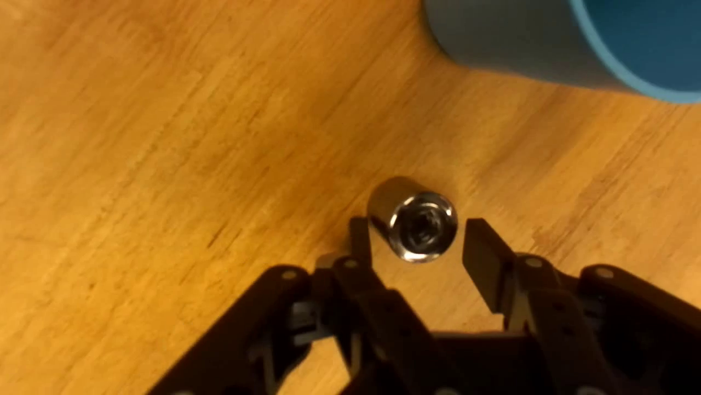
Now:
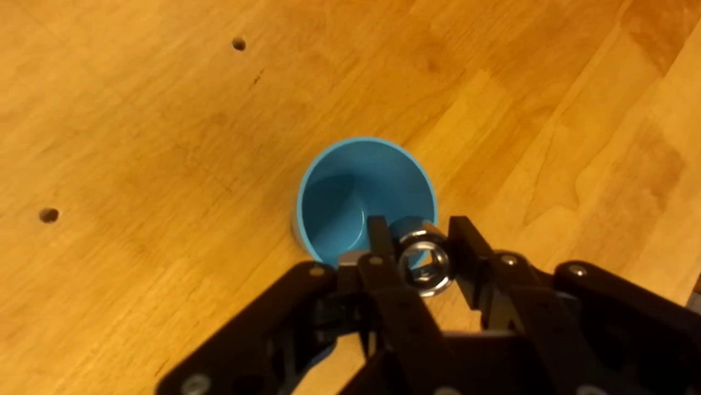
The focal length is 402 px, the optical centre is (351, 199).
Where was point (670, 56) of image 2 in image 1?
out of view
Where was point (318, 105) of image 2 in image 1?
out of view
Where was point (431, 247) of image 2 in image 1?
moved
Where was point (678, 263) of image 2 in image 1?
out of view
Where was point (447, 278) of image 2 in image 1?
moved
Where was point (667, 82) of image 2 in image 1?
out of view
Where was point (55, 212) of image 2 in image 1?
out of view
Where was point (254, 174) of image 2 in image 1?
out of view
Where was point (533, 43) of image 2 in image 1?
out of view
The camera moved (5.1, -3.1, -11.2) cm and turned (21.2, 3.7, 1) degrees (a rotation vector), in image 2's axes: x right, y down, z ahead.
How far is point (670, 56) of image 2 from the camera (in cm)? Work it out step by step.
Same point in image 1: out of view, so can't triangulate
Depth by eye ≈ 40.1 cm
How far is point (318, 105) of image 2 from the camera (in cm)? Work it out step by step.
Same point in image 1: out of view, so can't triangulate
Depth by eye ≈ 28.9 cm
